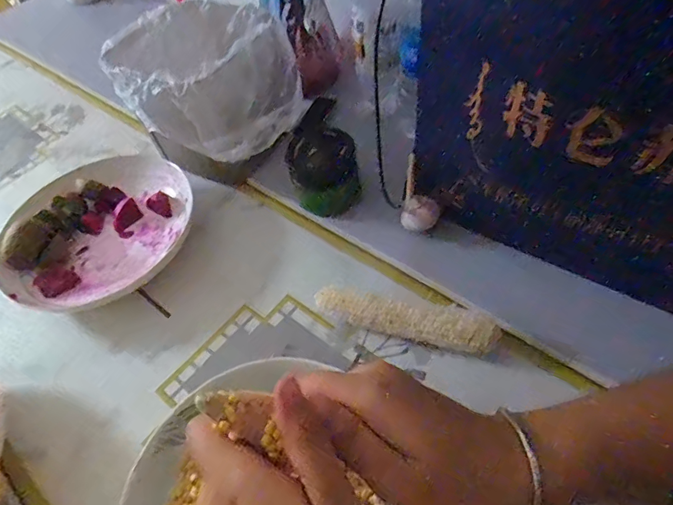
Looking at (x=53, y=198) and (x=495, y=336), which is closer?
(x=495, y=336)

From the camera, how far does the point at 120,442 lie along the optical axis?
1.217ft

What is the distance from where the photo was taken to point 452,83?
0.35 meters

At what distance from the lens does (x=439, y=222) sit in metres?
0.45

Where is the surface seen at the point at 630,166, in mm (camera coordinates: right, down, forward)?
(191, -56, 292)

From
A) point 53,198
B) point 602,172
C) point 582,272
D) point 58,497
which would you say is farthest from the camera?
point 53,198

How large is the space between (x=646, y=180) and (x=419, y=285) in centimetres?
19.6

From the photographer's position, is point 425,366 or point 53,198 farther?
point 53,198

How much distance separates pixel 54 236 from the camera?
48.5 centimetres

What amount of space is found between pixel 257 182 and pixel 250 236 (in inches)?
2.93

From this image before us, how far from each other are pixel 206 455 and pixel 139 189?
394 mm

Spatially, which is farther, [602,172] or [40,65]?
[40,65]

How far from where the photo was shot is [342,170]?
1.565 feet

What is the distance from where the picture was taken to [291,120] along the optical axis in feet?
1.54

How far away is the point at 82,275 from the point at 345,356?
0.29m

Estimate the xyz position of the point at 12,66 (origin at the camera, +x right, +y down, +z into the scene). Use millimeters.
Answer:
(-560, -320, 788)

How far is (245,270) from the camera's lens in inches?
18.32

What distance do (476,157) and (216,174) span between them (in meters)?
0.32

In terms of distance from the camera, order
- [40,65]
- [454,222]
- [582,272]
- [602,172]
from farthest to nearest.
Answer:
[40,65] > [454,222] > [582,272] > [602,172]

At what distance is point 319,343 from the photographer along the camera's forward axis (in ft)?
1.33

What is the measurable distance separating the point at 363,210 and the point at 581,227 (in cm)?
20.9

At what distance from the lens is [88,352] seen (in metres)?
0.43

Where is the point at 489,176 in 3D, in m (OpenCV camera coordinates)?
(0.127, -0.063, 0.376)
